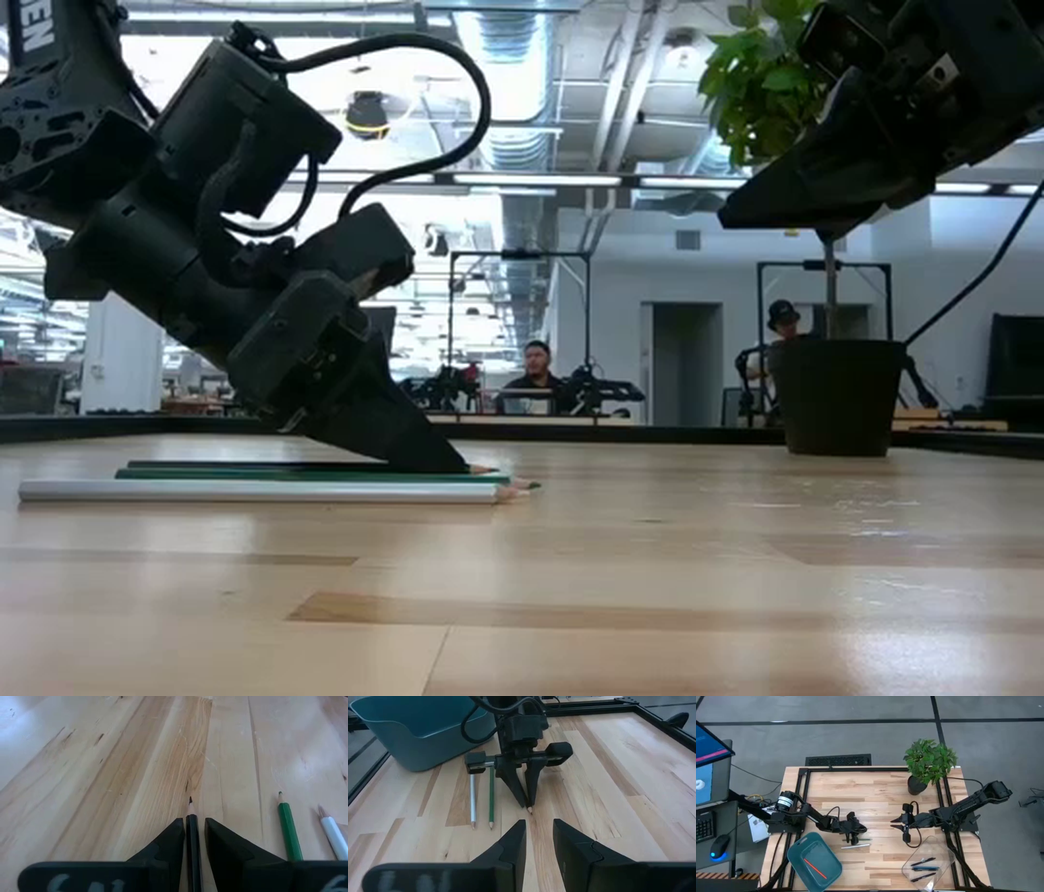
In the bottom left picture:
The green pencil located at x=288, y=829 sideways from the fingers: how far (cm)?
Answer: 5 centimeters to the right
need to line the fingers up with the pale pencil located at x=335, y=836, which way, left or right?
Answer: right
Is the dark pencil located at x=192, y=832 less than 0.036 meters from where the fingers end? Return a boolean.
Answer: true
